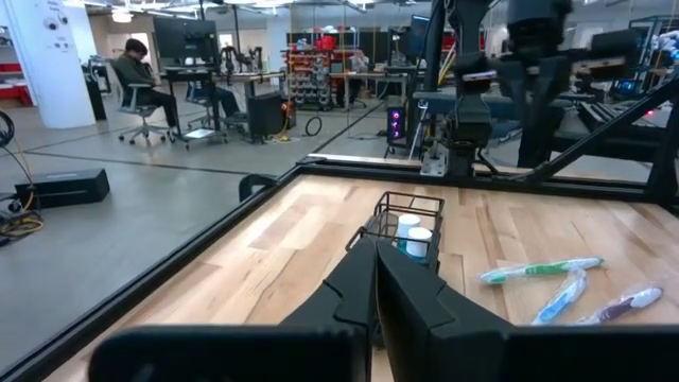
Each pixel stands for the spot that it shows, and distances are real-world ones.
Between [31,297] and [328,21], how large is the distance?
402.9 cm

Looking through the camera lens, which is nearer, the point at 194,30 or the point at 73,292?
the point at 73,292

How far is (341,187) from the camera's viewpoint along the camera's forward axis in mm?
731

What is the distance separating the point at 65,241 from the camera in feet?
6.648

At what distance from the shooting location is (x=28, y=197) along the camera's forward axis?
2.405m

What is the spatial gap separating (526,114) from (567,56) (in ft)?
0.236

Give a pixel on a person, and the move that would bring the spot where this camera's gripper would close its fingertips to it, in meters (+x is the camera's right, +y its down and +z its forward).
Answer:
(143,79), offset (-1.995, -1.168, 3.294)

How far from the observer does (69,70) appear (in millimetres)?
3755

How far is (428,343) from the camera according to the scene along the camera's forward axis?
0.061 metres

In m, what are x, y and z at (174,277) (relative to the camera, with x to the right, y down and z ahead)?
(-0.223, 0.111, 0.454)

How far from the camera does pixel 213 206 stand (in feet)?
7.938

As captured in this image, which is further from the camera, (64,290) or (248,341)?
(64,290)

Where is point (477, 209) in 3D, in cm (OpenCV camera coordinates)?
(24.7, 2.8, 62.6)

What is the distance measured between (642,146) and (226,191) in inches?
97.37

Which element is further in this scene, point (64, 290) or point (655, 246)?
point (64, 290)

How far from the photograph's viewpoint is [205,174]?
9.762 feet

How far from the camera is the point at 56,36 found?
3.609m

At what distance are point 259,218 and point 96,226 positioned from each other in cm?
213.6
